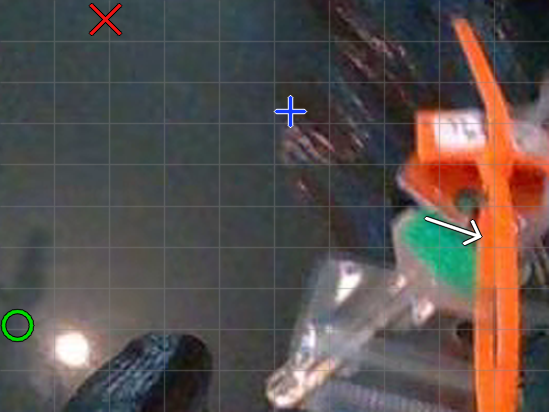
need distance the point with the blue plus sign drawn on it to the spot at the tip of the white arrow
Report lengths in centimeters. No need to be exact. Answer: 4 cm.
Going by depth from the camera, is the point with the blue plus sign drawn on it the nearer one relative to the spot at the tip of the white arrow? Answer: No.
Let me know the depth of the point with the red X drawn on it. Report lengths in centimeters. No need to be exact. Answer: 15 cm.
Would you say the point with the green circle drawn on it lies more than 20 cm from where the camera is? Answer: No.
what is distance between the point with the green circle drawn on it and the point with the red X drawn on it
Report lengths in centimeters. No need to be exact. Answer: 6 cm.
